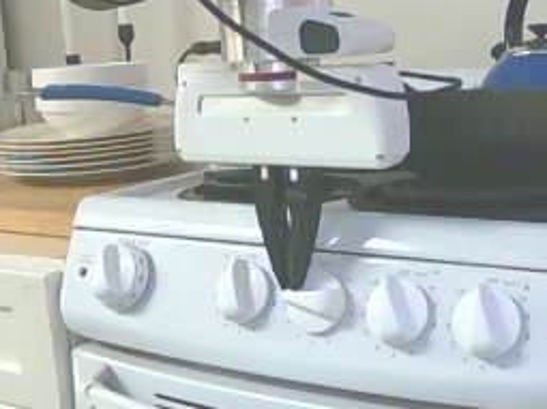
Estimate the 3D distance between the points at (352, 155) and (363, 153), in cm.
0.9
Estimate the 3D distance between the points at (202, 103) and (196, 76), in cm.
2.3
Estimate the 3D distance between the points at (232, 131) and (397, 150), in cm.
13.8
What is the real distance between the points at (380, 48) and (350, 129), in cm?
6.1
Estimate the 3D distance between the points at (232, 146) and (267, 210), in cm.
5.6
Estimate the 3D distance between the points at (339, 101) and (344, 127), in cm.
1.9
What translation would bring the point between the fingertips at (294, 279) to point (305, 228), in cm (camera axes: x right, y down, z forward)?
0.9, -4.2, -1.6
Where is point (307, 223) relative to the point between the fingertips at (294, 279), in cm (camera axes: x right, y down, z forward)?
1.1, -4.5, -1.4
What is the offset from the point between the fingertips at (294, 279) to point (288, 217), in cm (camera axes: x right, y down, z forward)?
-0.4, -5.0, -1.8
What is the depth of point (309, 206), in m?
0.646
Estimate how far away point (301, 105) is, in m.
0.620
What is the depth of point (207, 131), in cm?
66.9
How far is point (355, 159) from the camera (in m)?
0.598
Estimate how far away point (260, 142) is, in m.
0.641
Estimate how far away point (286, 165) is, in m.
0.640
